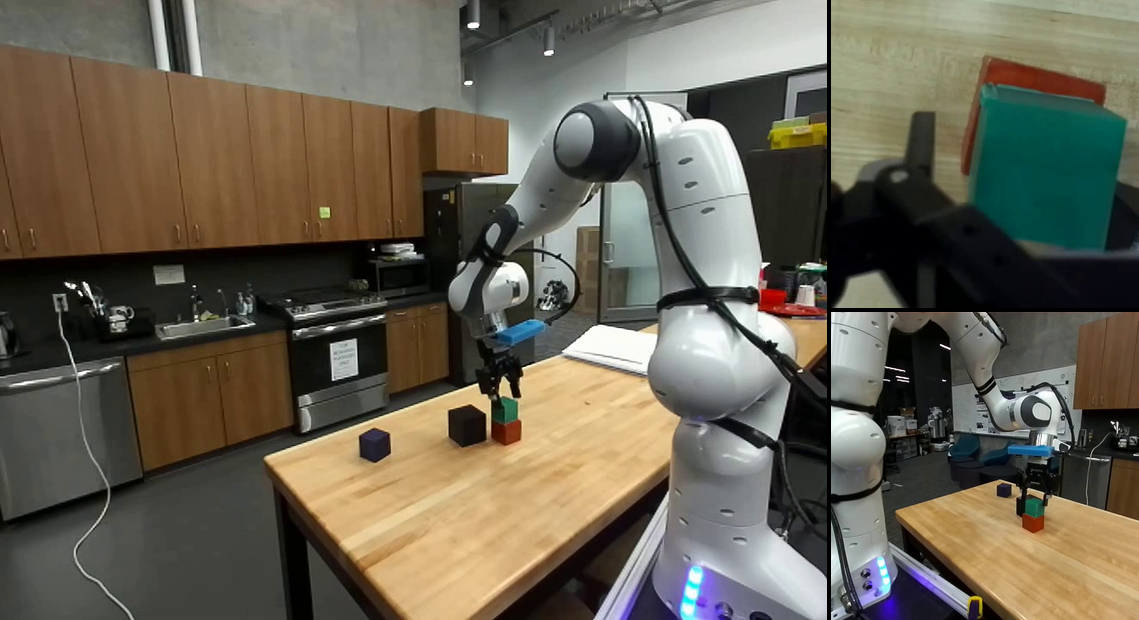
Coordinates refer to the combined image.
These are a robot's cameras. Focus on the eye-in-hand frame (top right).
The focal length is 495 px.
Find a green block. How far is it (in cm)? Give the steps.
Position in the image: (1048, 167)
Edge pixels: (972, 155), (1116, 180)
Size in the image = sqrt((1116 - 972)^2 + (180 - 155)^2) = 146 px
Physical size: about 4.8 cm
Distance from the camera = focal length * physical size / size in the image = 495 * 4.8 / 146 = 16.3 cm
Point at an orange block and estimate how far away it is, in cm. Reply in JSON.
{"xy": [1041, 77], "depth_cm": 20.1}
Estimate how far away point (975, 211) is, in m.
0.098
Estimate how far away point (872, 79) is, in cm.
25.5
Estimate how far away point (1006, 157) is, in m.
0.166
